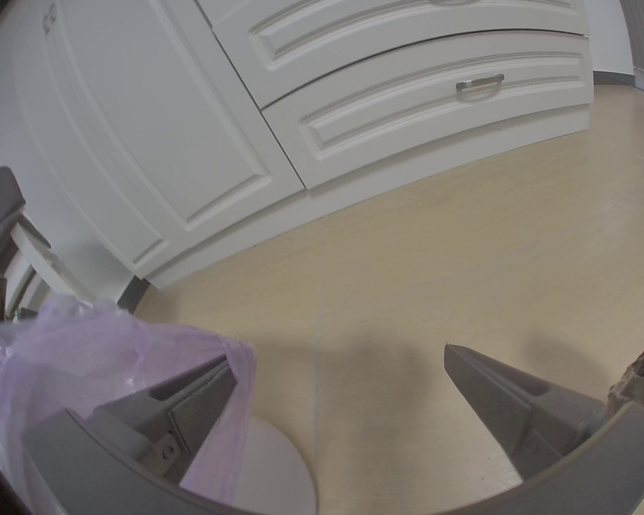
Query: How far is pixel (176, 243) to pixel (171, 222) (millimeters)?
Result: 78 millimeters
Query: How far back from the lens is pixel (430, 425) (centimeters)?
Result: 13.9 centimeters
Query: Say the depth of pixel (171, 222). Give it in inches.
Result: 19.5 inches
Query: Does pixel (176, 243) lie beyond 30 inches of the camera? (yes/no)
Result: No
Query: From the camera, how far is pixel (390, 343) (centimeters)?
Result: 21.6 centimeters
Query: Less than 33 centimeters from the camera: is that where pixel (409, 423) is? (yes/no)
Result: Yes
